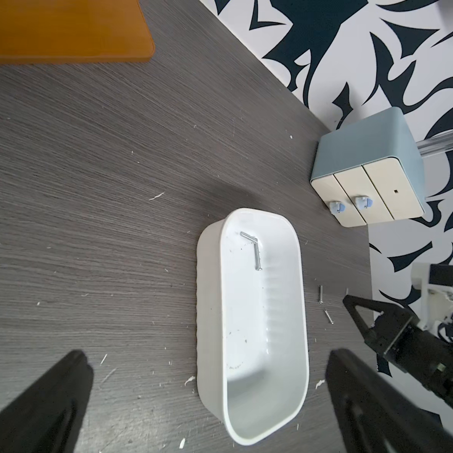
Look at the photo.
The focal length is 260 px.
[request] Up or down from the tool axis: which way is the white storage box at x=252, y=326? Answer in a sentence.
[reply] Move down.
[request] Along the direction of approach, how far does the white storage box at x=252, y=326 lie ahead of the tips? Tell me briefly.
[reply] Close to 21.2 centimetres.
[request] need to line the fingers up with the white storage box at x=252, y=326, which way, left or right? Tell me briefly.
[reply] Right, judging by the image.
